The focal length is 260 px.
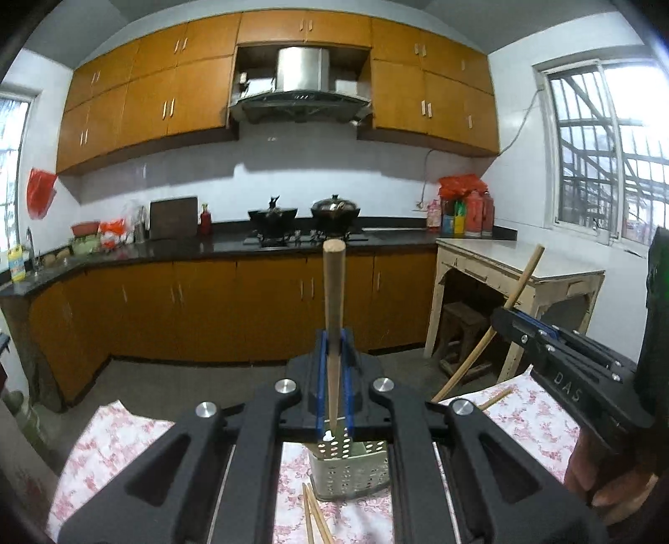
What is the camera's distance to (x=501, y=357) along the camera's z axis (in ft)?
4.55

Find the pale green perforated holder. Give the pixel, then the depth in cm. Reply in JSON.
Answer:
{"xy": [351, 473], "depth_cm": 24.0}

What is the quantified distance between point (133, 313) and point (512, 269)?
202.7cm

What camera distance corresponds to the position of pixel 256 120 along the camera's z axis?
1.52 metres

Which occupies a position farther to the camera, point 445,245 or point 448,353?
point 448,353

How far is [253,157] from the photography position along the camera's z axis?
1663mm

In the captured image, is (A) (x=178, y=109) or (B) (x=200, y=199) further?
(B) (x=200, y=199)

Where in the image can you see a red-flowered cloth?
(109, 444)

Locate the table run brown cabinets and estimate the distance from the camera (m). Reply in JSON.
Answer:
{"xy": [234, 306], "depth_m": 1.360}

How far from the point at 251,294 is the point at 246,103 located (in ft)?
3.63

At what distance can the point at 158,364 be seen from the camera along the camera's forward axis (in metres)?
1.38

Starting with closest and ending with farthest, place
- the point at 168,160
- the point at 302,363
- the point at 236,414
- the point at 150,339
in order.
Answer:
the point at 236,414 < the point at 302,363 < the point at 150,339 < the point at 168,160

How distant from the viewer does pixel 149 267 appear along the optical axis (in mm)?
1195

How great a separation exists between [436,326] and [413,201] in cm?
101.8

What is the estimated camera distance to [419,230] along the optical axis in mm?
1952

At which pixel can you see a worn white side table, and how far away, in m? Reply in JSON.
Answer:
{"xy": [519, 265], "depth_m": 0.848}

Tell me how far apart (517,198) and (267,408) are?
2.12 m

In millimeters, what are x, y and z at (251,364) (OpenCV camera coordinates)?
(-528, 591, 1531)

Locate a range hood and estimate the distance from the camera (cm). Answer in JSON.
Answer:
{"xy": [299, 90], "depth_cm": 117.4}

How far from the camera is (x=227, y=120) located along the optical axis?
1252mm

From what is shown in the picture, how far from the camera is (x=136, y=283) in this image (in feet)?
3.94

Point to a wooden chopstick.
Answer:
(333,310)

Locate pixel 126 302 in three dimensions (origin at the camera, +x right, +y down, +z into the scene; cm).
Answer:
(-129.3, 18.4, 121.6)
